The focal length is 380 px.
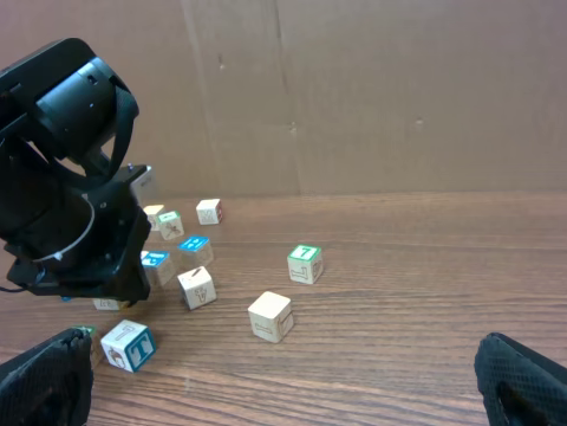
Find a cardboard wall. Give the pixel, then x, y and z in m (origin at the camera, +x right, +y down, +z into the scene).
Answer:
[416, 96], at (0.189, -0.165, 0.537)

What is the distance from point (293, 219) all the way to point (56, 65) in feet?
1.254

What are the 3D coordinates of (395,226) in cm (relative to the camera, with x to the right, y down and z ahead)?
(15.0, 1.8, 51.1)

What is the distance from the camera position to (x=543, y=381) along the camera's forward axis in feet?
0.238

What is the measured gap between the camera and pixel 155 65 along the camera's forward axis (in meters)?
0.624

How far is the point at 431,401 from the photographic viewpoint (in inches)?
10.90

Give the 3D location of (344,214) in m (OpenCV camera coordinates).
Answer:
(0.090, 0.003, 0.564)

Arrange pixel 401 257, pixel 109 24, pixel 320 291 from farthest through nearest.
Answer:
pixel 109 24
pixel 401 257
pixel 320 291

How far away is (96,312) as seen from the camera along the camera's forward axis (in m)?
0.431

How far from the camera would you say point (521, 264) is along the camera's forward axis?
40.4cm

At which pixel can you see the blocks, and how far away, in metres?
(271, 317), 0.340 metres

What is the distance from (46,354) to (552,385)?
9.8 cm

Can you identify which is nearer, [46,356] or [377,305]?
[46,356]

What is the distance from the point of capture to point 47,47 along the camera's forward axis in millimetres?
240

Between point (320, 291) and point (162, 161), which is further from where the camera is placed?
point (162, 161)

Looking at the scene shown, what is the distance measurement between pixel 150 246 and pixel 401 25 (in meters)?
0.462

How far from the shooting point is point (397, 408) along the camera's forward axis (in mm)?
276

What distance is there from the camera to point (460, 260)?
423 mm

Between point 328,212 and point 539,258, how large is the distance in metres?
0.276
